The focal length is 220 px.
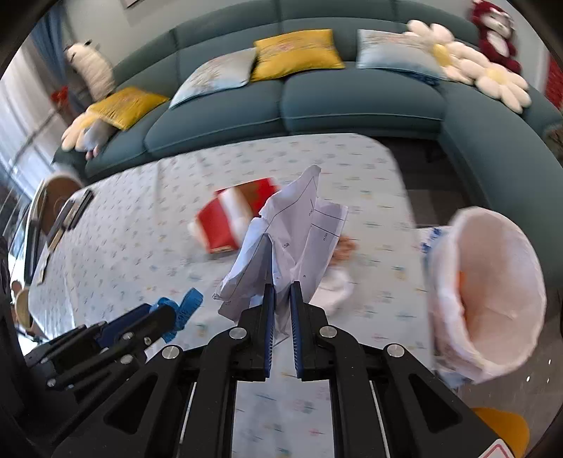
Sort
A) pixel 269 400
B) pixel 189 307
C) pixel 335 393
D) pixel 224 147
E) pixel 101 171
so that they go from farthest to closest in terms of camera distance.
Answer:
pixel 101 171 > pixel 224 147 > pixel 269 400 > pixel 189 307 > pixel 335 393

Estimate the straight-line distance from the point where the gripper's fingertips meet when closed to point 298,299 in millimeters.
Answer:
29

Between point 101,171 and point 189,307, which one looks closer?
point 189,307

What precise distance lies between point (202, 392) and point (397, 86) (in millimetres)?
1004

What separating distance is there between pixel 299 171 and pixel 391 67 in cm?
83.7

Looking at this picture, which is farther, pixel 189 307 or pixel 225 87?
pixel 225 87

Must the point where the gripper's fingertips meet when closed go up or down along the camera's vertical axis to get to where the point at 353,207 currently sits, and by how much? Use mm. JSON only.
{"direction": "up", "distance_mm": 81}

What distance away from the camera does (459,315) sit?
6.97 inches

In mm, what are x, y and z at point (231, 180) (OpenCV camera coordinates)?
(-100, -110, 408)

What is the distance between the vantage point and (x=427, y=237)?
50.6 cm

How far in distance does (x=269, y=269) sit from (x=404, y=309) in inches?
7.90

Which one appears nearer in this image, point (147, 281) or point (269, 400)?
point (269, 400)

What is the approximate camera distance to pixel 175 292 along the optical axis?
0.978 feet

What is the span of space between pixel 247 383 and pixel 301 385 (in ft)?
0.209

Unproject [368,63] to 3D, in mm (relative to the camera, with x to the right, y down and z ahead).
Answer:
(390, -787, 703)

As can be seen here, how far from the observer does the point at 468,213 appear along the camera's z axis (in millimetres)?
233

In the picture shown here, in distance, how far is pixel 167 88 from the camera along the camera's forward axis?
109.0cm

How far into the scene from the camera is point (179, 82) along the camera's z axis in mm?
1073

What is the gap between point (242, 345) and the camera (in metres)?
0.072

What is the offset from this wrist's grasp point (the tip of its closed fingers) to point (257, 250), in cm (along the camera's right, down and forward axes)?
(-1.4, -2.9, -1.5)

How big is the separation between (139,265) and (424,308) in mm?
459

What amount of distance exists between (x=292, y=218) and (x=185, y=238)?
28.5cm

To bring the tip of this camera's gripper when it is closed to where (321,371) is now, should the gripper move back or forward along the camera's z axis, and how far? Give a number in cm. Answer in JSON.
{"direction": "back", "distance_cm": 6.6}

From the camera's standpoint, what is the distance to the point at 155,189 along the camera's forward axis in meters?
0.450

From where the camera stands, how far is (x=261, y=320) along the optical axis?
87 mm

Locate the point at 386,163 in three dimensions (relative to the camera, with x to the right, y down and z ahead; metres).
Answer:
(0.194, -0.136, 0.358)

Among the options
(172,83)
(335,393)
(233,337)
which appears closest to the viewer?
(335,393)
